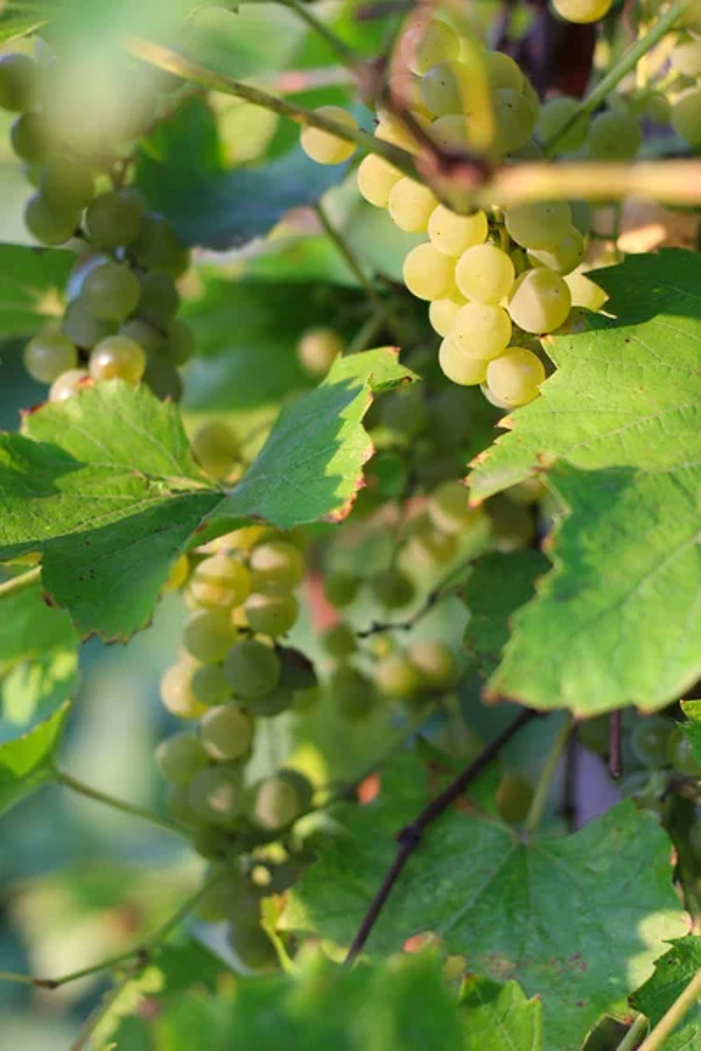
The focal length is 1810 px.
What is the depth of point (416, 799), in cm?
49.4
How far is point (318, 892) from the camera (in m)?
0.467
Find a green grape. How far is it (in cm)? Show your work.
Pixel: (216, 796)
Edge pixels: (211, 768), (225, 825)
Size in the image = sqrt((225 - 211)**2 + (825 - 768)**2) = 59 px
Physical size ~ 1.6 cm
Depth = focal length * physical size / size in the image = 1810 * 1.6 / 59 = 49.1 cm
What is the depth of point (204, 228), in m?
0.527
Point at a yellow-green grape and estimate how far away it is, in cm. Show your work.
Pixel: (538, 223)
Edge pixels: (507, 226), (570, 219)
Size in the image = sqrt((570 - 507)**2 + (226 - 219)**2) = 63 px
Physical size ~ 1.4 cm
Depth = focal length * physical size / size in the image = 1810 * 1.4 / 63 = 40.2 cm
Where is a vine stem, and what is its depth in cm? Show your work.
Pixel: (424, 822)
Edge pixels: (346, 964), (526, 708)
Size in the image = sqrt((526 - 346)**2 + (964 - 708)**2) = 313 px
Physical size ~ 8.2 cm
Depth = focal length * physical size / size in the image = 1810 * 8.2 / 313 = 47.4 cm
